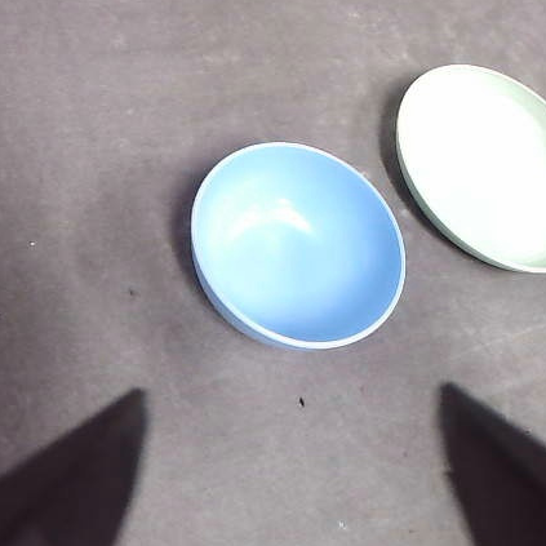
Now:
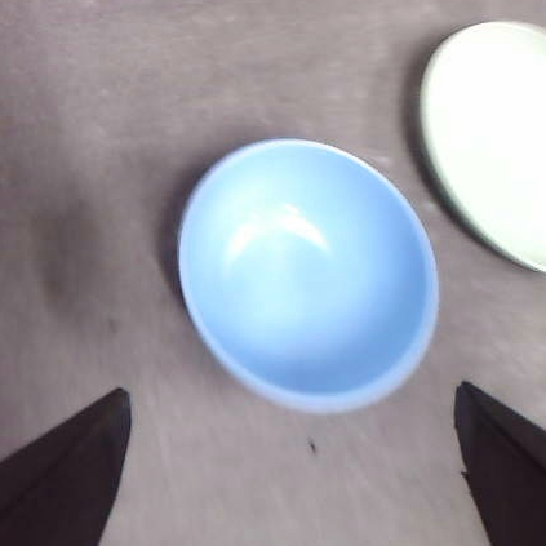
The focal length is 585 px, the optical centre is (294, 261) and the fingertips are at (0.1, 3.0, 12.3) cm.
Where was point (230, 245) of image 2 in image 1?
[233, 228]
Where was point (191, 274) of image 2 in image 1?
[202, 242]
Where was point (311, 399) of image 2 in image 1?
[299, 344]
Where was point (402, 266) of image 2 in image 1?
[375, 250]
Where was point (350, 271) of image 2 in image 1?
[333, 255]
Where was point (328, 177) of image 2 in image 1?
[315, 175]
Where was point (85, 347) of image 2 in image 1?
[109, 309]
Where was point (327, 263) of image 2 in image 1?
[313, 249]
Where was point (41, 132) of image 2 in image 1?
[78, 140]
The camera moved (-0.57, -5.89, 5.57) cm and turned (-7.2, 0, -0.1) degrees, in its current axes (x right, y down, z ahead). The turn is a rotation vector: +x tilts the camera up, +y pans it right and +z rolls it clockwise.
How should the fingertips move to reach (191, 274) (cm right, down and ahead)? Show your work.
Match in image 1: (202, 242)
Lens distortion: small
With the camera's turn undone = (202, 242) rotated by (7.2, 0, 0.1) degrees = (201, 168)
Parallax in y = 168 - 274 = -106 px
Pixels from centre = 168 - 261 = -93 px
Depth = (focal length · move down - pixels from centre · move ahead) / parallax = (585 · (-5.89) - (-93) · 5.57) / (-106) = (-3445.65 - (-518.01)) / (-106) = -2927.64 / (-106) = 27.6 cm
Right of the camera = (x - centre x) · depth / focal length = (191 - 294) · 27.6 / 585 = -4.9 cm
Down from the camera = (y - centre y) · depth / focal length = (274 - 261) · 27.6 / 585 = 0.6 cm
From the fingertips = (right, down, depth) - fingertips = (-4.9, 0.6, 27.6) - (0.1, 3.0, 12.3) = (-5.0, -2.4, 15.3) cm
Is that point where the fingertips would close? no
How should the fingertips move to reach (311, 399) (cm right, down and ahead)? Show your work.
Match in image 1: (299, 344)
Lens distortion: small
With the camera's turn undone = (299, 344) rotated by (7.2, 0, 0.1) degrees = (299, 270)
Parallax in y = 270 - 399 = -129 px
Pixels from centre = 270 - 261 = 9 px
Depth = (focal length · move down - pixels from centre · move ahead) / parallax = (585 · (-5.89) - 9 · 5.57) / (-129) = (-3445.65 - 50.13) / (-129) = -3495.78 / (-129) = 27.1 cm
Right of the camera = (x - centre x) · depth / focal length = (311 - 294) · 27.1 / 585 = 0.8 cm
Down from the camera = (y - centre y) · depth / focal length = (399 - 261) · 27.1 / 585 = 6.4 cm
From the fingertips = (right, down, depth) - fingertips = (0.8, 6.4, 27.1) - (0.1, 3.0, 12.3) = (0.7, 3.4, 14.8) cm
Is that point where the fingertips would close? no
